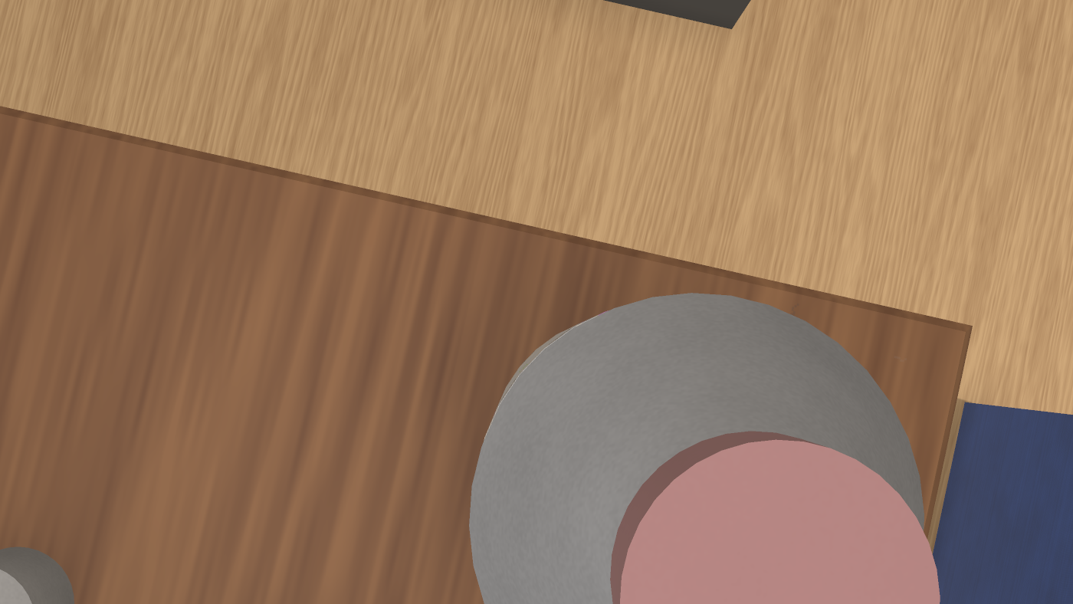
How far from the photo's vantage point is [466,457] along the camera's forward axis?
1.002 feet

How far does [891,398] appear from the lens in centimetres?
30.7

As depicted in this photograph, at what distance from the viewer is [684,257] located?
1.086m

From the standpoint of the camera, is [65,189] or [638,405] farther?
[65,189]

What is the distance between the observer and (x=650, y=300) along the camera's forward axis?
0.580 feet

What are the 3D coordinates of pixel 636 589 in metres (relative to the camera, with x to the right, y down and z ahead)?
(0.009, 0.027, 0.120)

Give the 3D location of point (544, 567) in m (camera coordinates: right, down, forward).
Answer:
(0.001, 0.032, 0.157)

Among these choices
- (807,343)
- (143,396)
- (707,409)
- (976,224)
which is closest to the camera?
(707,409)

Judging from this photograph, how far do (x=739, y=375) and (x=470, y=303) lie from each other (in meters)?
0.157

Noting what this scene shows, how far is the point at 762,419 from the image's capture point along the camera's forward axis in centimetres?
14.6

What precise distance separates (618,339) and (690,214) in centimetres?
92.9

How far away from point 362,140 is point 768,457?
99.2 cm

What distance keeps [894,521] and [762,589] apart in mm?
14

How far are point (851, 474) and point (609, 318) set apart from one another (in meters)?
0.060

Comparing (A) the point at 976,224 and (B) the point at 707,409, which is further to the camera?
(A) the point at 976,224

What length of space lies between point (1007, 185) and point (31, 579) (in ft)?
3.178

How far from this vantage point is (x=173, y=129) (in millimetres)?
1085

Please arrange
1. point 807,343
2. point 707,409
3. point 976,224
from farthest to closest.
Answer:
point 976,224
point 807,343
point 707,409

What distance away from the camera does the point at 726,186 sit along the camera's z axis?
108.9cm

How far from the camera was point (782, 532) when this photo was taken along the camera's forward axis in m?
0.120

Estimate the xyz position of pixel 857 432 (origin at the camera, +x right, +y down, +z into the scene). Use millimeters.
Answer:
(39, 16, 158)

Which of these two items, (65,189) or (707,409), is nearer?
(707,409)

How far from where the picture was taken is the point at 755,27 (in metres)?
1.094
